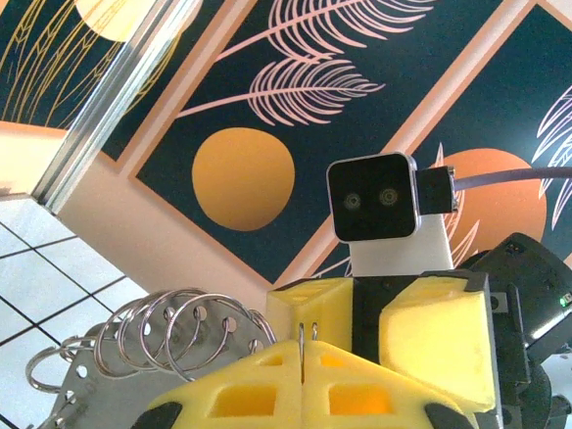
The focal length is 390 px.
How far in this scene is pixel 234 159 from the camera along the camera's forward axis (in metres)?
0.664

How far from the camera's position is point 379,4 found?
0.606 meters

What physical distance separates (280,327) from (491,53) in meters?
0.642

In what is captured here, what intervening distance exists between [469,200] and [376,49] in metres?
0.288

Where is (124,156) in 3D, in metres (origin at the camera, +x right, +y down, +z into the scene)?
(-0.282, -0.102, 0.683)

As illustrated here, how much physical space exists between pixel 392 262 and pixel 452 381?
94mm

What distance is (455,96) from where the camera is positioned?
61.1 centimetres

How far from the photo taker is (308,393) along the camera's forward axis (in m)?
0.067

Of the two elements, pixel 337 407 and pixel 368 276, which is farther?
pixel 368 276

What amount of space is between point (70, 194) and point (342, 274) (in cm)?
50.7

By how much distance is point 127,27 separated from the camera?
59.9 cm

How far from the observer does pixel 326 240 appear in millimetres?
665

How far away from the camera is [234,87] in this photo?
648mm

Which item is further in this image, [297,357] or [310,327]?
[310,327]

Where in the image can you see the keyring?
(302,335)

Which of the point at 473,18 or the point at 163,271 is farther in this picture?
the point at 163,271

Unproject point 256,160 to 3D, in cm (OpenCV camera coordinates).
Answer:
(-5.0, -9.2, 66.0)

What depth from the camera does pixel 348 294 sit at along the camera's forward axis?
165 mm
